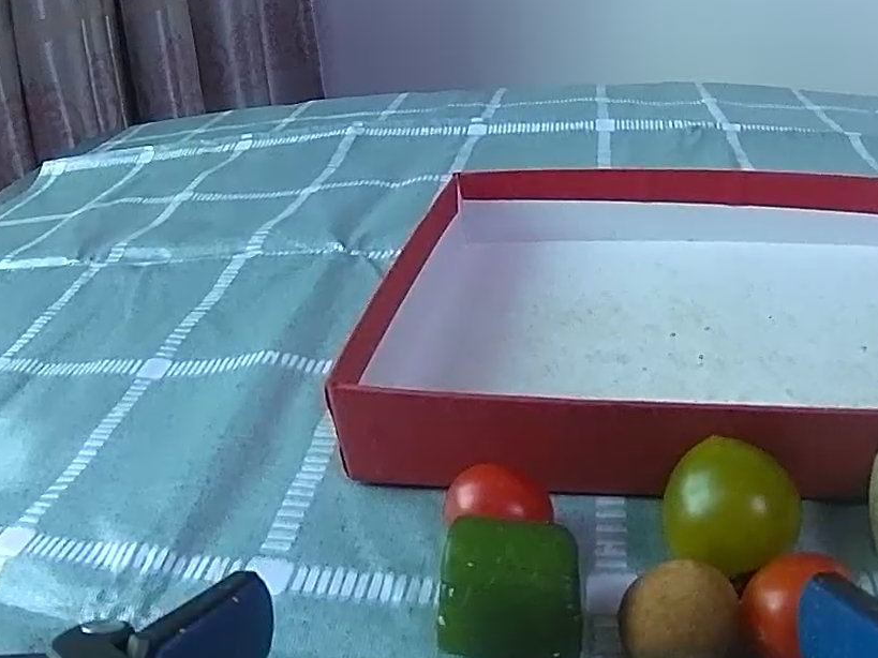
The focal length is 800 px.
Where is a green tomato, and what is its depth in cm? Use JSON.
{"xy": [729, 507], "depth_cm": 18.3}
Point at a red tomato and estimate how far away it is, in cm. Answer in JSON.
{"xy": [771, 598], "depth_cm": 16.4}
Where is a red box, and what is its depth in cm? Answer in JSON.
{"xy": [568, 328], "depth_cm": 30.3}
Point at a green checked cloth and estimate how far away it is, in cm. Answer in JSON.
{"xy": [62, 419], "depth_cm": 26.6}
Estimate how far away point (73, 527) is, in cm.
21.3
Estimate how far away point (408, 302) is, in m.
0.29
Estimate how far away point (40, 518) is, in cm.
21.6
